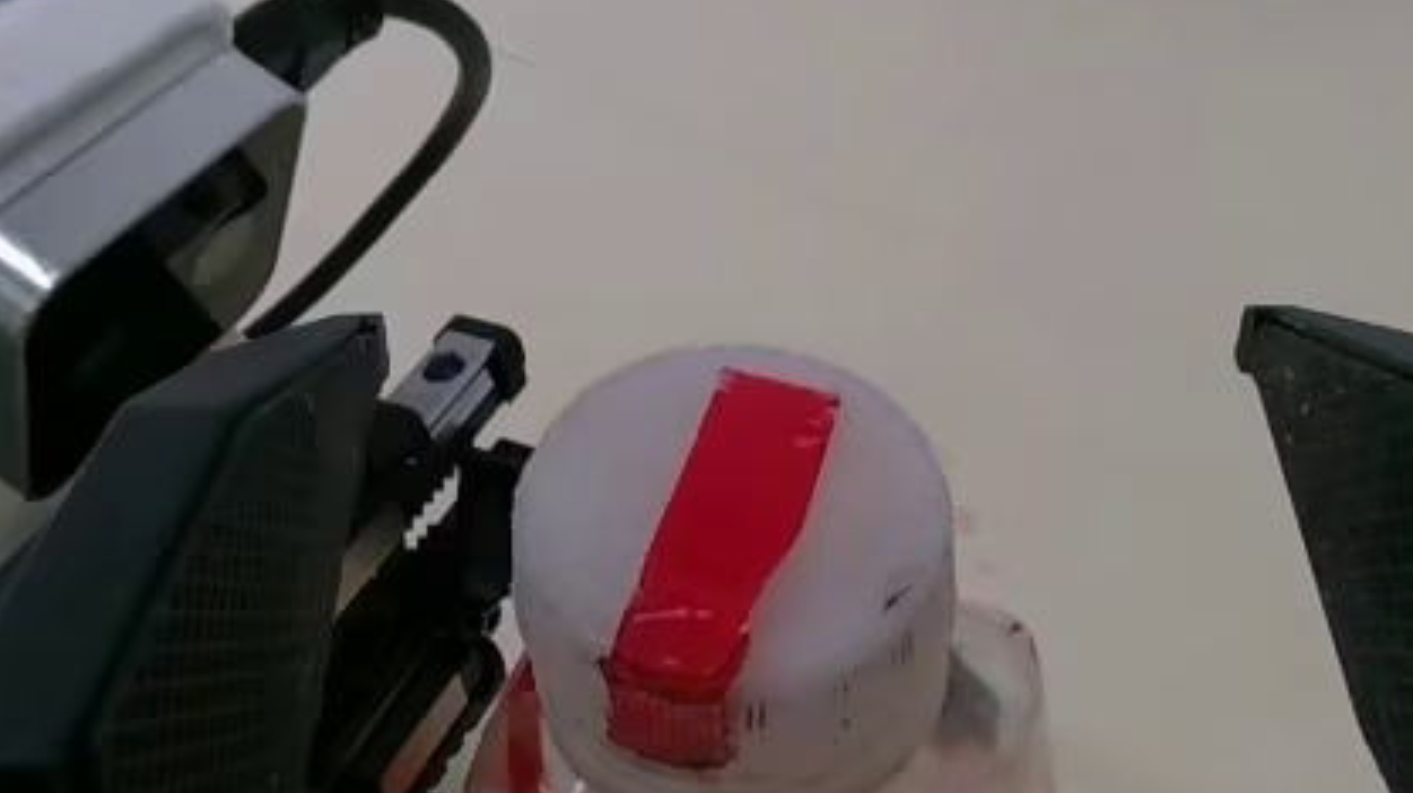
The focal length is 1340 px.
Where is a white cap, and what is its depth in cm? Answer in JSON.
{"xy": [733, 587], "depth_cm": 10.0}
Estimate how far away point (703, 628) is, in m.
0.098
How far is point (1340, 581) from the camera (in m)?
0.091
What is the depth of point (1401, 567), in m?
0.082
